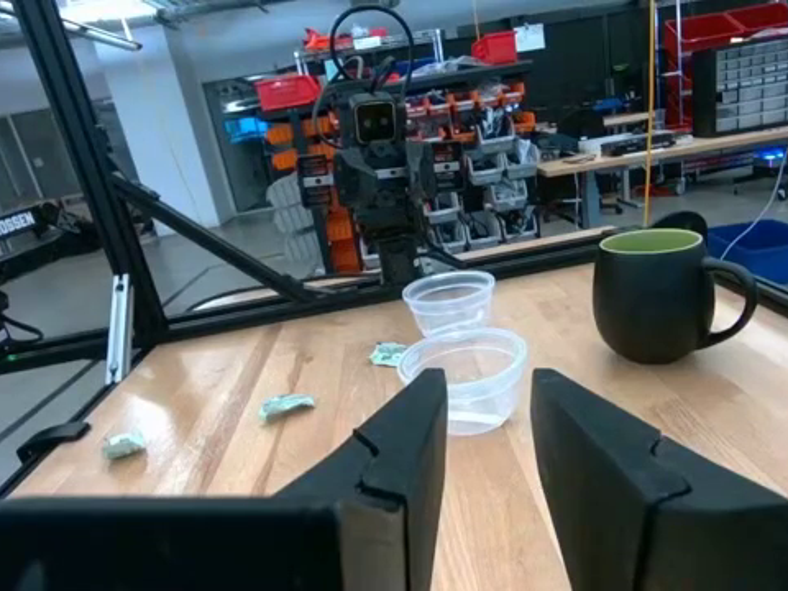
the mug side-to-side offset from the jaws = right 6.5 inches
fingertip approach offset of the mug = 12.3 inches
